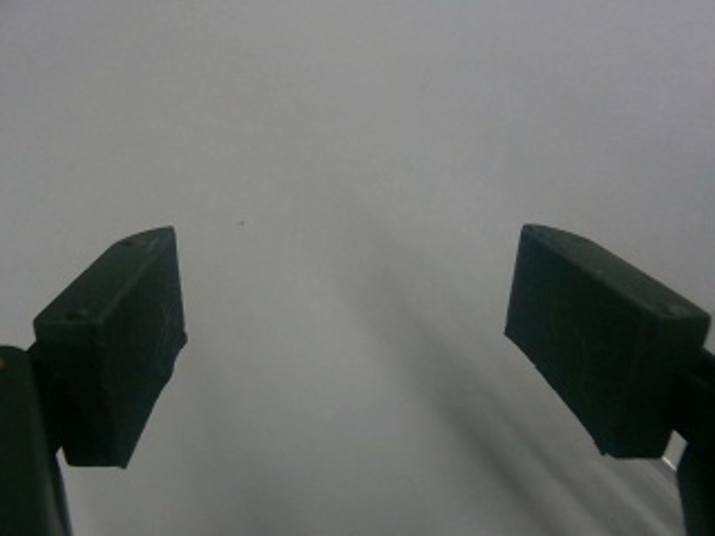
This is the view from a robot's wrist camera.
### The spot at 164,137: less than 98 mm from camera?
no

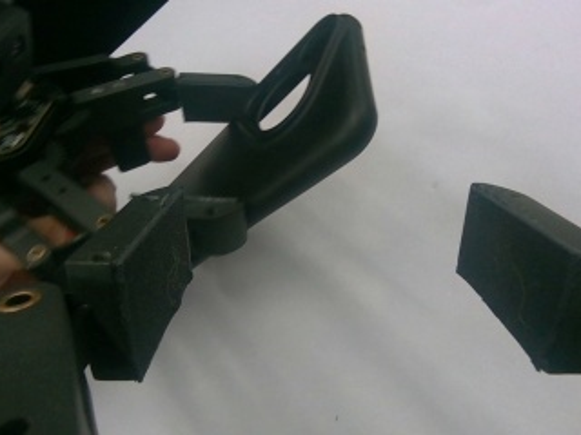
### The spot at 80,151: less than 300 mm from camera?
yes

